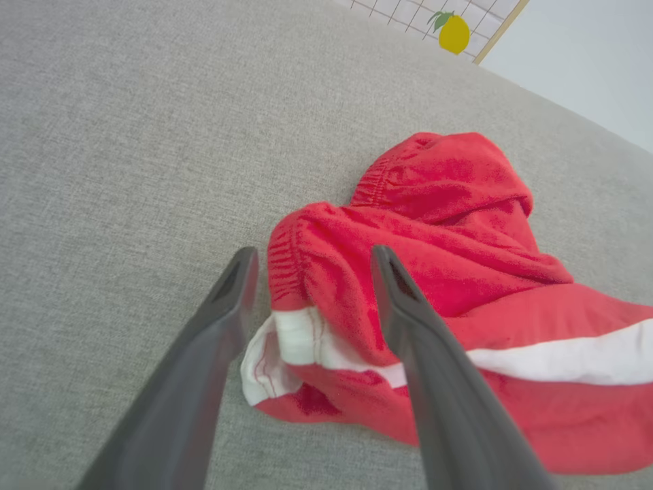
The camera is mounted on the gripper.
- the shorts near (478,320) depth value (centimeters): 14.5
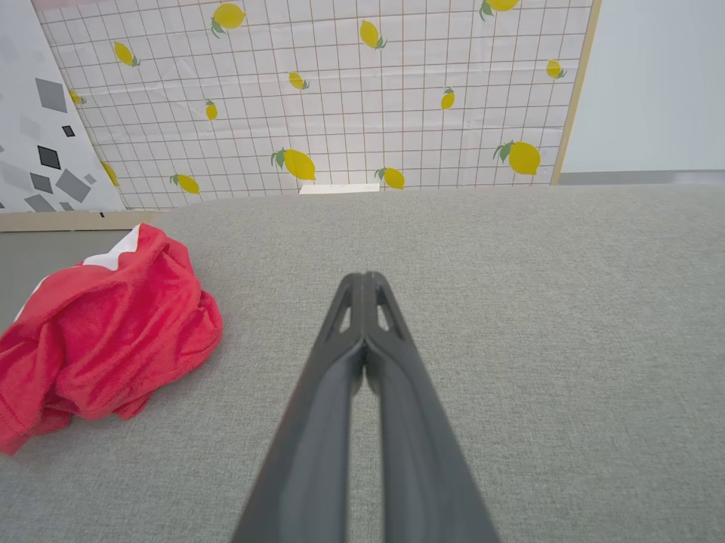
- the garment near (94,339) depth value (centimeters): 22.6
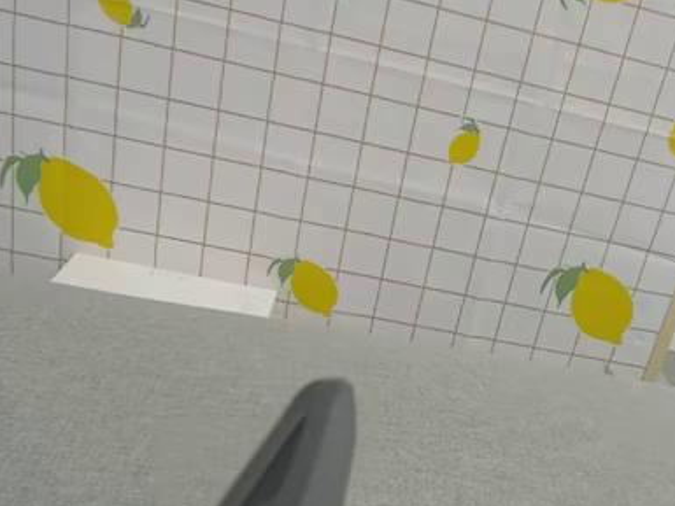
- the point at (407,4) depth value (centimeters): 86.4
